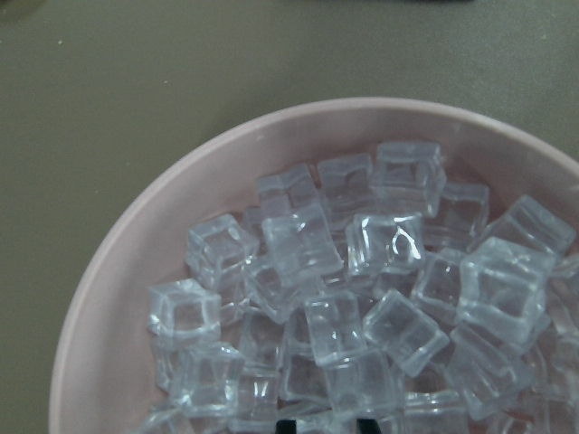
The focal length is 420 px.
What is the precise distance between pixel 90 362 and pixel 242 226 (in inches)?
2.94

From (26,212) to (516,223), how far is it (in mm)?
259

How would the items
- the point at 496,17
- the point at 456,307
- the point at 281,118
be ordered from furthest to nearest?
1. the point at 496,17
2. the point at 456,307
3. the point at 281,118

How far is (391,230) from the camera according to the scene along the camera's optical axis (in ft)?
0.53

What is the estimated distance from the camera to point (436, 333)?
158 mm

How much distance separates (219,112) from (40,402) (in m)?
0.20

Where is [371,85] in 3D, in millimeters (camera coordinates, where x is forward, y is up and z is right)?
(230, 72, 44)

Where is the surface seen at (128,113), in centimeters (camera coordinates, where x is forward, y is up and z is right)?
(24.7, 6.0, -9.6)

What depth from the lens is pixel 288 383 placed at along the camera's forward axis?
172 millimetres

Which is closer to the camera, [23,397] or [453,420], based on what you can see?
[453,420]

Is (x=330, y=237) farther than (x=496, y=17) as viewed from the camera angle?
No

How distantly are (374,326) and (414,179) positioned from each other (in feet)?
0.20

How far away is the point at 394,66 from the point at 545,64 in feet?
0.26

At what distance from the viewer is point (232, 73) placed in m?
0.24

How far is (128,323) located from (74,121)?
148mm

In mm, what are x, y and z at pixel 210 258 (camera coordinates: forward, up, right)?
(170, -17, -33)

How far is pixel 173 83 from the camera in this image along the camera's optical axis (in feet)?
0.80

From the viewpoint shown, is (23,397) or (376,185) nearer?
(376,185)

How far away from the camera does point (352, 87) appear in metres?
0.23

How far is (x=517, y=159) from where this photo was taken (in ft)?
0.43

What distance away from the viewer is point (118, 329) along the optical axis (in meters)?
0.16

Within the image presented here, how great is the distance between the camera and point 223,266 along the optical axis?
0.562ft

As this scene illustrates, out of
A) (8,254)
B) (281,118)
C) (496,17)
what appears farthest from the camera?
(8,254)
